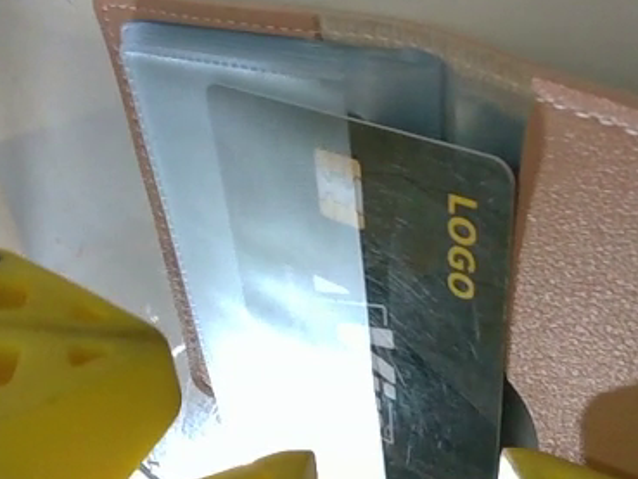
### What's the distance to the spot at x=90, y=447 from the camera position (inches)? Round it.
4 in

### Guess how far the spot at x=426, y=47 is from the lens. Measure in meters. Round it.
0.09 m

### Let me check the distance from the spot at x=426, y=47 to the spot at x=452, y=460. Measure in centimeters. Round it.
6 cm

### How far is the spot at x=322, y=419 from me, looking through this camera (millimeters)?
129 mm

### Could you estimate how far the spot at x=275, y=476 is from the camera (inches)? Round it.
3 in

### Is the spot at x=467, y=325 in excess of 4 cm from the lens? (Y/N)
Y

